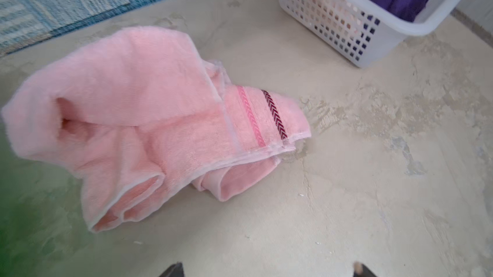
The pink towel at x=138, y=115 is where the white basket at x=354, y=25 has to end up. Which way does it move, left or right?
A. left
B. right
Answer: A.
Starting at the white basket at x=354, y=25 in the picture, would you move down or up to reach the pink towel at x=138, y=115?
A. down
B. up
Answer: A.
Determine whether a 470 mm forward translation of the gripper leaves the fingertips short of the point level with the white basket at x=354, y=25.
A. Yes
B. No
Answer: B.
